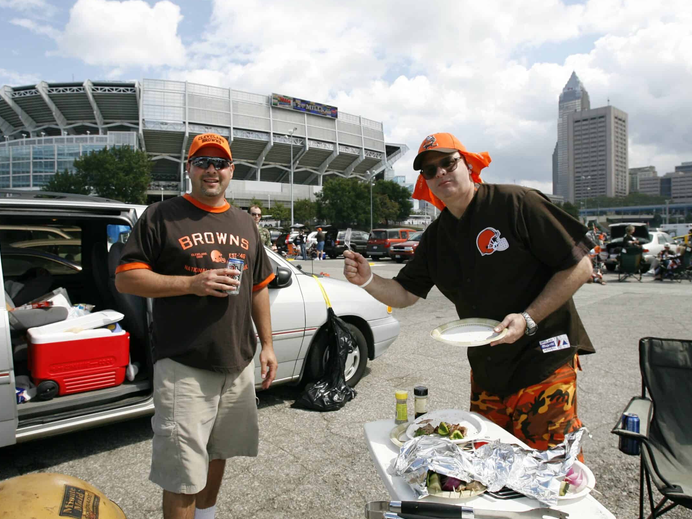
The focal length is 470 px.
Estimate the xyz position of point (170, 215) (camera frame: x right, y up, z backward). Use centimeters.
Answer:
(-81, 20, -214)

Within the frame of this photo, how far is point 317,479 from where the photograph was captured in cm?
299

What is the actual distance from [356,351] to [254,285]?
2220 millimetres

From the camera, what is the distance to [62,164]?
7150 cm

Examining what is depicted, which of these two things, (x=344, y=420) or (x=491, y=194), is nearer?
(x=491, y=194)

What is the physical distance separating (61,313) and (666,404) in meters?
4.08

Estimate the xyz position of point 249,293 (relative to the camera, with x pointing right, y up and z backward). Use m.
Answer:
(-0.48, -0.17, -2.35)

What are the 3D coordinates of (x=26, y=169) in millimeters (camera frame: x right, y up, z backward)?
(-49528, 13926, -72004)

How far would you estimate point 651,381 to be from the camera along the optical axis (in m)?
2.81

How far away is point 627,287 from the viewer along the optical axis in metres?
13.4

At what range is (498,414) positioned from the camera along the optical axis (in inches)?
82.2

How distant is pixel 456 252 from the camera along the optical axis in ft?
7.13

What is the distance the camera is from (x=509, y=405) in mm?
2026

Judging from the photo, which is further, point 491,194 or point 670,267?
point 670,267

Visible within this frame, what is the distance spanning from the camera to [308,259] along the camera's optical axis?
87.1ft

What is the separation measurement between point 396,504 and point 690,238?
24.7 meters

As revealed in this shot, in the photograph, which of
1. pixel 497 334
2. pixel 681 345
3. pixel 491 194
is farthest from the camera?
pixel 681 345

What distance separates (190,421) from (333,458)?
149 centimetres

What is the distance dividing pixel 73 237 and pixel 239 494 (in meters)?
3.92

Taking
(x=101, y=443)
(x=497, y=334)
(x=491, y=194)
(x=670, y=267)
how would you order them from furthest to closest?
(x=670, y=267), (x=101, y=443), (x=491, y=194), (x=497, y=334)

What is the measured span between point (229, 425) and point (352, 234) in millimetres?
25482

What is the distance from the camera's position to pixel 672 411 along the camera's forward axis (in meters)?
2.75

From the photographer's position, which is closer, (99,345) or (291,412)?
(99,345)
